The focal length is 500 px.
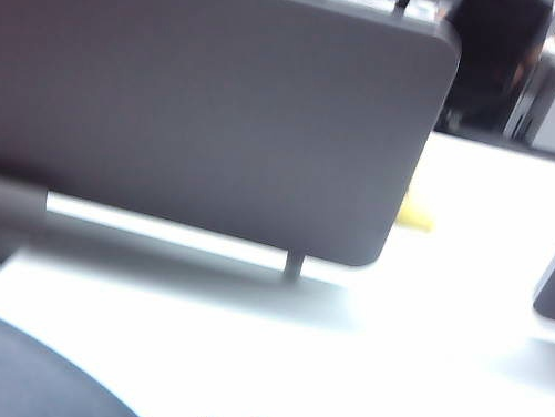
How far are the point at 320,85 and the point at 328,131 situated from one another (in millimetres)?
49

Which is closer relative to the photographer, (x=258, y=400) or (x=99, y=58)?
(x=258, y=400)

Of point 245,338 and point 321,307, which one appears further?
point 321,307

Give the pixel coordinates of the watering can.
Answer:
(22,408)

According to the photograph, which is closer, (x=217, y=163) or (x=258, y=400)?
(x=258, y=400)

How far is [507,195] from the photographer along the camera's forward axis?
1018 millimetres

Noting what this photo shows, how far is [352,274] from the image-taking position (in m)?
0.688

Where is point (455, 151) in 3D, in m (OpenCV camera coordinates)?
(0.422, -0.135, 1.196)

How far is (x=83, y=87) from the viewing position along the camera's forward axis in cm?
57.7

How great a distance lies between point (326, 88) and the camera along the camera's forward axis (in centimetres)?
53.0

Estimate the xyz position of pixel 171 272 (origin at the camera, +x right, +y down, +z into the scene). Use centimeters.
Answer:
(-13.2, 7.9, 62.3)

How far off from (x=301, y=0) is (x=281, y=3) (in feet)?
0.065

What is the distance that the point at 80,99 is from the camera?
58.5 cm

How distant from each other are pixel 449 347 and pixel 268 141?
1.061 ft

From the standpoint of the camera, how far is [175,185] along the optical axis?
24.34 inches

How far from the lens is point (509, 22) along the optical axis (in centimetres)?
257.2

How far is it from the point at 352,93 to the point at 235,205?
7.70 inches

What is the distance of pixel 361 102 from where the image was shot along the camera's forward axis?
53.0 cm
